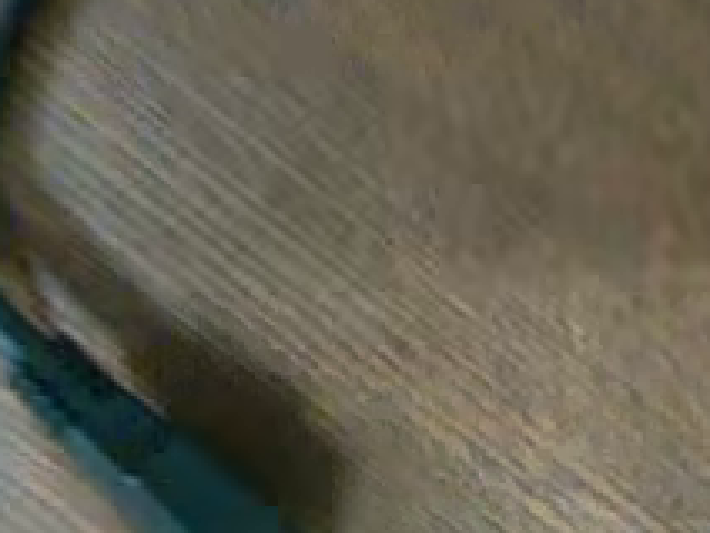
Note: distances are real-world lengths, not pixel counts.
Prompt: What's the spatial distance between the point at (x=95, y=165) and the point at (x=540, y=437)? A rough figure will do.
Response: 0.08 m.

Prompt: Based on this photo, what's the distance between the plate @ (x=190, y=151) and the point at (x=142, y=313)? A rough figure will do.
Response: Plate not found.

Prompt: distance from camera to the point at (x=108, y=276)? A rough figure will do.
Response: 0.17 m.

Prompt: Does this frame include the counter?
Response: Yes.

